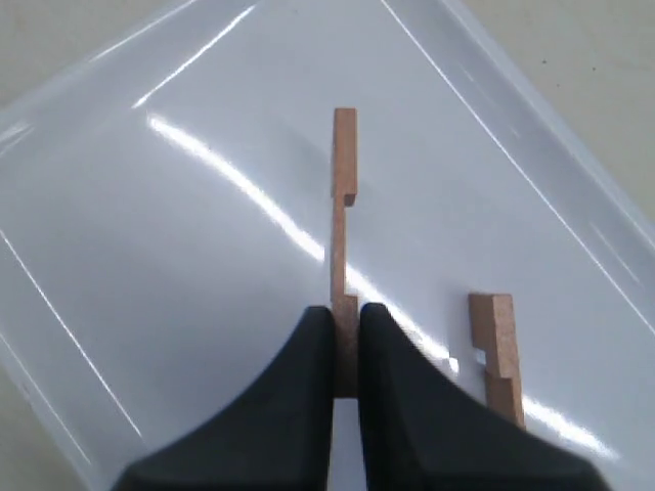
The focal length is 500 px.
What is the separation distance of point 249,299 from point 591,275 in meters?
0.122

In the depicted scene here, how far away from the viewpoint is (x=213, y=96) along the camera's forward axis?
0.609 ft

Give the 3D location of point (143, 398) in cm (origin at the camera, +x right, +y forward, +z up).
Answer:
(-6.0, 16.7, -5.7)

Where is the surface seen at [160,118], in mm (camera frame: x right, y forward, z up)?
(-60, 183, 39)

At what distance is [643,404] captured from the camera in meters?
0.175

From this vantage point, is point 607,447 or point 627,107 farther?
point 627,107

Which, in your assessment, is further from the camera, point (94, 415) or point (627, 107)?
point (627, 107)

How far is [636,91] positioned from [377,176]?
0.106 metres

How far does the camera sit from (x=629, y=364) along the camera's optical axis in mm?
177

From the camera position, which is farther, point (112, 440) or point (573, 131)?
point (573, 131)

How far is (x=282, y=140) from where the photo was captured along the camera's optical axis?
0.605ft

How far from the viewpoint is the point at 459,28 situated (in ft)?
0.621

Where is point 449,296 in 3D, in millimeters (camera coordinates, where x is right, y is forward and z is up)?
(43, 178, -25)

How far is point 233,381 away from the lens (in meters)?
0.170

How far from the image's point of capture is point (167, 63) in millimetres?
185

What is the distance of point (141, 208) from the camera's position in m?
0.178

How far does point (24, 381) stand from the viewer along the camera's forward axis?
164 millimetres

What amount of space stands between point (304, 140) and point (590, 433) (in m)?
0.141

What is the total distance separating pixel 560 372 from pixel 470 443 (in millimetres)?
133

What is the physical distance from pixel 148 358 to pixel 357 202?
8.9 cm

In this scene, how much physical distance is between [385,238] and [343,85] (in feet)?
0.196
